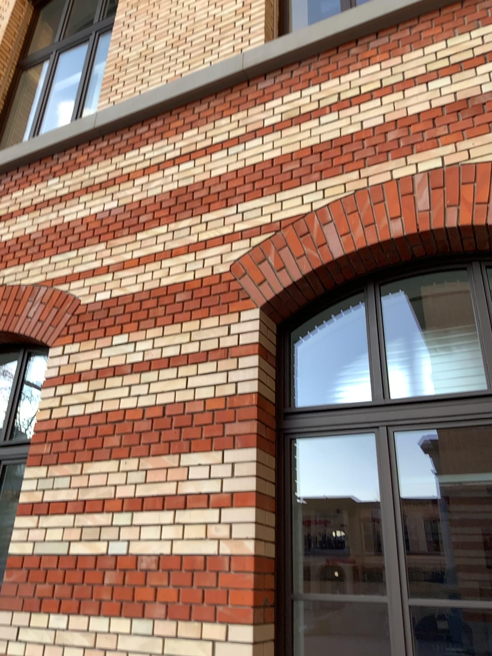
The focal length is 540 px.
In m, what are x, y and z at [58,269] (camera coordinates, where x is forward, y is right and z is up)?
(3.95, -1.35, 0.38)

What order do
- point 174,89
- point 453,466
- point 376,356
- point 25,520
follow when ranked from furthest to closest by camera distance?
1. point 174,89
2. point 453,466
3. point 25,520
4. point 376,356

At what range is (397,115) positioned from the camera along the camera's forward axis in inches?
124

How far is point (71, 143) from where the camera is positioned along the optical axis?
4.57 m

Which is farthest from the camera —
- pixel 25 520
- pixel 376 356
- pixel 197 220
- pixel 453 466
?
pixel 453 466

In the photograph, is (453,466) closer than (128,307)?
No

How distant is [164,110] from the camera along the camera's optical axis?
4195 millimetres

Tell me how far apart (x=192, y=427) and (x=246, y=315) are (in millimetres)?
678

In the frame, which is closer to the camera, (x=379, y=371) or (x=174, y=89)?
(x=379, y=371)

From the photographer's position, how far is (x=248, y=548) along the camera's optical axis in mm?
2516

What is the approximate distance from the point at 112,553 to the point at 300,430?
45.5 inches

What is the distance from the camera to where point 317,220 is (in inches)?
122

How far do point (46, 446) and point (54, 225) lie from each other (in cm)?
176

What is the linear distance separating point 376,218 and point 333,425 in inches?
44.9

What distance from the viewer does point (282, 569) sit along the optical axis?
109 inches

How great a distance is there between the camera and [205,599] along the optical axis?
2488 millimetres

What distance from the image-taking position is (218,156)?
12.1ft

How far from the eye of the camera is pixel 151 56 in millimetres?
4523

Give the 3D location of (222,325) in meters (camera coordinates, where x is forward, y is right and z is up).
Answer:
(3.07, -0.12, -0.02)

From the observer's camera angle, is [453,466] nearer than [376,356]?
No

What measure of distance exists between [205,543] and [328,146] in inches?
92.0

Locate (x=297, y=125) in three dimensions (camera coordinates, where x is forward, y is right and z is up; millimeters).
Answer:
(3471, 334, 1249)

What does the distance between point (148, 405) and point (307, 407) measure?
0.90m
